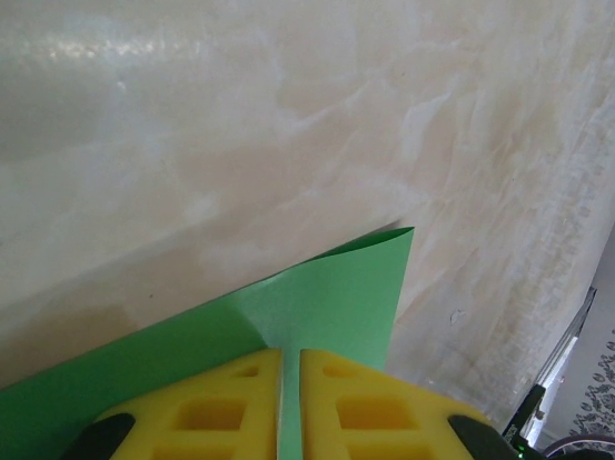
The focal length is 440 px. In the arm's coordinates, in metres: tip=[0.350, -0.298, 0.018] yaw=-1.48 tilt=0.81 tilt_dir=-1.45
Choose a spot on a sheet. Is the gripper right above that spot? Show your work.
Sheet: at (338, 296)
Where the gripper would land: (281, 363)
Gap right in the picture ≈ 0.018 m
Gap up in the picture ≈ 0.009 m
Picture right, in the arm's axes = (cos(yaw), sin(yaw)) = (cos(-1.48), sin(-1.48)) = (0.091, -0.996)
Picture up, in the arm's axes = (-sin(yaw), cos(yaw)) = (0.996, 0.091)
Move = gap right × picture right + gap up × picture up = 0.018 × (0.091, -0.996) + 0.009 × (0.996, 0.091) = (0.011, -0.017) m
Target = tip + move = (0.350, -0.298) + (0.011, -0.017) = (0.361, -0.315) m
Length of the move = √(0.011² + (-0.017)²) = 0.02025 m
Lined up (within 0.02 m)? 0.02025 ≥ 0.02, so no
